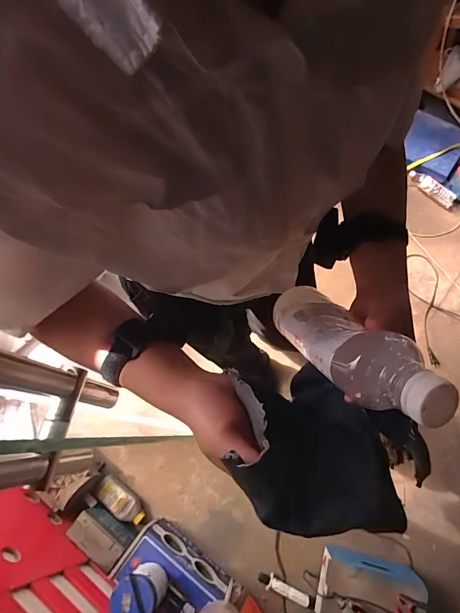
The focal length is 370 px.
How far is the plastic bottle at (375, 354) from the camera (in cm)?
31.0
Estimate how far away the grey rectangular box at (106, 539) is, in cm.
121.9
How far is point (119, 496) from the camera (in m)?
1.272
